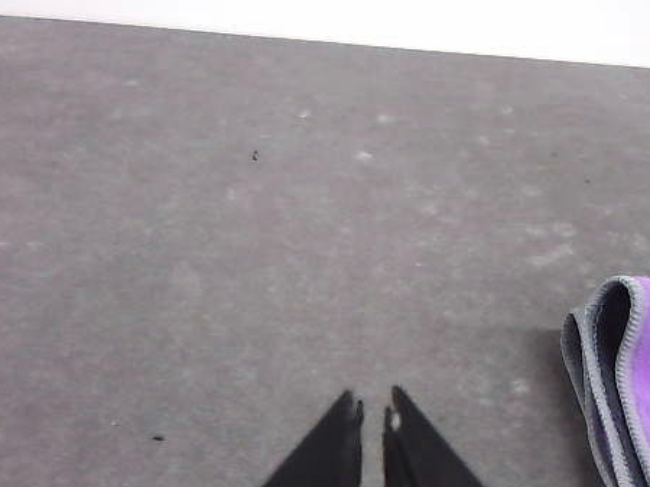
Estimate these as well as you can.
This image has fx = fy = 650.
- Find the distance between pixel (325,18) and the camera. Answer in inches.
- Approximately 27.4 in.
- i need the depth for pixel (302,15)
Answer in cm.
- Approximately 69.7 cm.
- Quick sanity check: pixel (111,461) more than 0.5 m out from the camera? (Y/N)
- N.
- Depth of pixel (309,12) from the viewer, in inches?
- Approximately 27.3 in.
